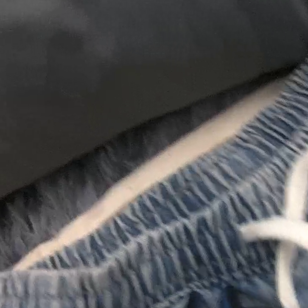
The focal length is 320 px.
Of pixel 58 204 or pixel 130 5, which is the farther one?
pixel 58 204

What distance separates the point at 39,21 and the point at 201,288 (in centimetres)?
13.9

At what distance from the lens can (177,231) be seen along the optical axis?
0.441ft

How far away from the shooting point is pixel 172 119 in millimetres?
211

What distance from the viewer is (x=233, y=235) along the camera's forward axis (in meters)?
0.132

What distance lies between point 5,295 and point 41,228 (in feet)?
0.231

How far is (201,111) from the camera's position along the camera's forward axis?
209 millimetres

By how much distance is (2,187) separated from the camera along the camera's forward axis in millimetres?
180

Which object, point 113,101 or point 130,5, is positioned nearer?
point 130,5

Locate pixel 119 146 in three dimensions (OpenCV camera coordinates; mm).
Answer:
(-23, -6, 209)

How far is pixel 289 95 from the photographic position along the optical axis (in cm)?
17.9

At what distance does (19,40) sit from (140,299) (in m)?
0.127

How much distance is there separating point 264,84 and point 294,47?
0.038 m

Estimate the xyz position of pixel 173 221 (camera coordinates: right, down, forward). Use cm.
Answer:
(0.9, 3.1, 14.2)

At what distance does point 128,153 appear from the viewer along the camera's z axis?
0.681 feet

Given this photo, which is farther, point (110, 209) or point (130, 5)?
point (110, 209)

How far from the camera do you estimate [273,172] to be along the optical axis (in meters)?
0.142
